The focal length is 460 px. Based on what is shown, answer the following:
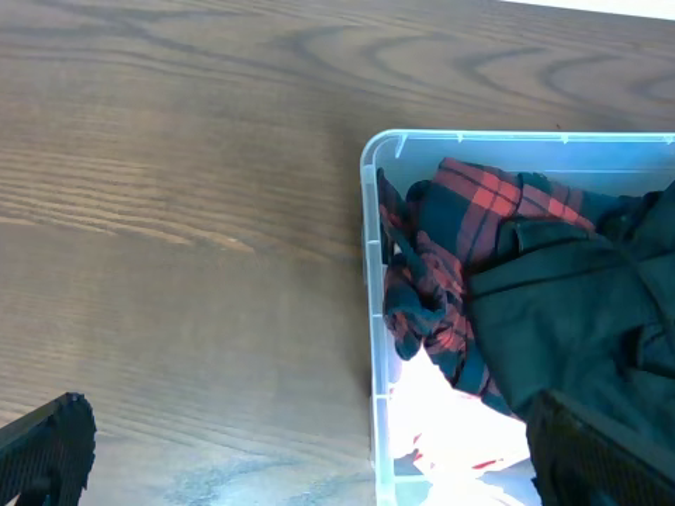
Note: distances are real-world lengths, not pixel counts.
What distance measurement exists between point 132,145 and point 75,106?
8.2 centimetres

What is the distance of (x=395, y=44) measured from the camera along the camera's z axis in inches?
20.92

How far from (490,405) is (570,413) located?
0.266 metres

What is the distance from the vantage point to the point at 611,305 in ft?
1.044

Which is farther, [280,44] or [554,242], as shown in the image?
[280,44]

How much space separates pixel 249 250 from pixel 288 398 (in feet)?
0.472

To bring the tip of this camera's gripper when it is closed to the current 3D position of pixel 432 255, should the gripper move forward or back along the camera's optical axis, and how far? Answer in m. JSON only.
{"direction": "forward", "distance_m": 0.227}

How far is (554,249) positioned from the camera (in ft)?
1.074

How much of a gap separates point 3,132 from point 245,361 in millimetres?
353

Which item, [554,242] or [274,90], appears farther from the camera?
[274,90]

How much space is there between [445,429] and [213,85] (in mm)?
412

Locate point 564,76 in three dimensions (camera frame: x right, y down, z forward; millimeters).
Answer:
(257, -201, 539)

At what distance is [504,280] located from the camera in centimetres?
32.0

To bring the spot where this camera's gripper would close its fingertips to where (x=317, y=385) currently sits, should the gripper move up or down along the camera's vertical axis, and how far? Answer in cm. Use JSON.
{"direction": "down", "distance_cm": 8.7}

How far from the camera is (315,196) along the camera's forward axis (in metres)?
0.467

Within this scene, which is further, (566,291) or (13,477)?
(566,291)

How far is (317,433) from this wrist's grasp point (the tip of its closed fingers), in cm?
33.4

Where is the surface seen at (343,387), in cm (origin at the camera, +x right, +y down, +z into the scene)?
(0.5, 12.2, 41.7)

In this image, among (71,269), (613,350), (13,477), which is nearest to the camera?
(13,477)

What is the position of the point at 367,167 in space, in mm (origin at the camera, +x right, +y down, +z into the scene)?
(21, -61, 332)

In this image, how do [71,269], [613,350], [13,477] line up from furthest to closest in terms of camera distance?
[71,269]
[613,350]
[13,477]

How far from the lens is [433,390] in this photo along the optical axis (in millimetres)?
351

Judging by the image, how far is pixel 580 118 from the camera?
0.525 metres

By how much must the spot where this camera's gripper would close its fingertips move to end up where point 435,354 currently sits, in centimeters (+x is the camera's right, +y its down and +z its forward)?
(7.9, 4.0, 24.4)

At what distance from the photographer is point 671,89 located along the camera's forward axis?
21.54 inches

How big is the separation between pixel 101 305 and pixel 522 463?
394 millimetres

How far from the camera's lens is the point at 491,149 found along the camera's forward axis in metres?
0.358
